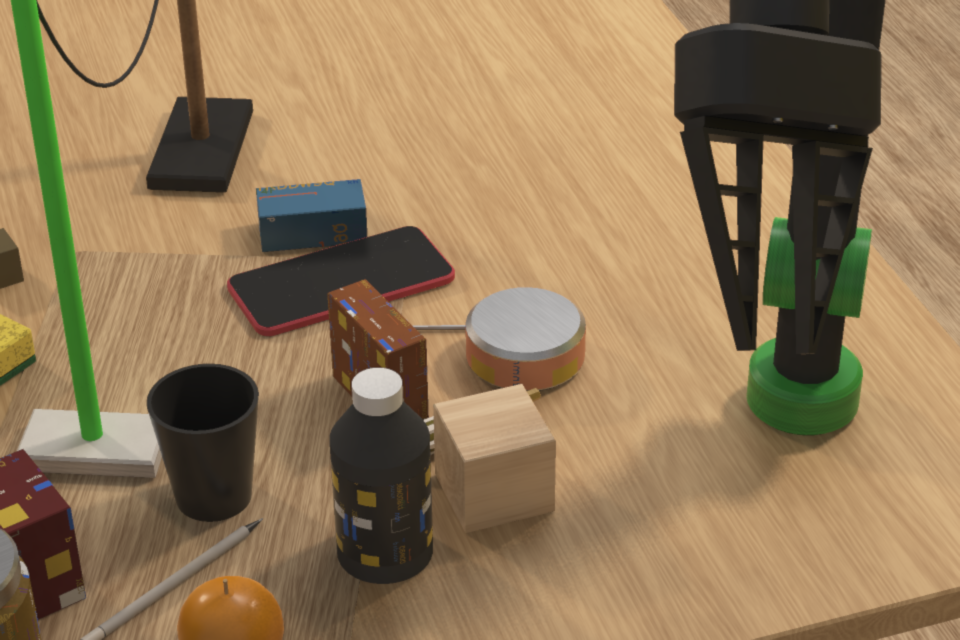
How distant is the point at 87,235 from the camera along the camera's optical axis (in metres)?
1.589

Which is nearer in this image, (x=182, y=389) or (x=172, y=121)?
(x=182, y=389)

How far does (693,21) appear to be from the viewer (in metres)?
3.204

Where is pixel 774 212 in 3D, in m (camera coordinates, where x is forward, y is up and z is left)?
(1.607, 0.085, -0.232)

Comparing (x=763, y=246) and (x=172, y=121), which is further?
(x=172, y=121)

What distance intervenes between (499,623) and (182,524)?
8.80 inches

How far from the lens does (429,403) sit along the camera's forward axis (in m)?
1.420

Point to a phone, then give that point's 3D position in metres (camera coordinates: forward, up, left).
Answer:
(331, 268), at (1.534, 0.039, 0.112)

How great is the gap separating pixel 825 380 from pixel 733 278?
424 millimetres

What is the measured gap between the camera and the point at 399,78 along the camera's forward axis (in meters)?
1.780

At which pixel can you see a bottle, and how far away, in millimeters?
(381, 482), 1224 millimeters

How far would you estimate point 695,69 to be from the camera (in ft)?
3.196

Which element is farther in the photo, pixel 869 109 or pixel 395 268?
pixel 395 268

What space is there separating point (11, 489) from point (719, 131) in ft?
1.684

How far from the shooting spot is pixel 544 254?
5.130ft

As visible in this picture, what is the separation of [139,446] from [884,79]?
1940 millimetres

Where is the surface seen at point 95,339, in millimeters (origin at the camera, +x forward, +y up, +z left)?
(1480, -14, 279)

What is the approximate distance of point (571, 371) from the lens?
143.1 centimetres

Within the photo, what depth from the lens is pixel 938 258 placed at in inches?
105.52
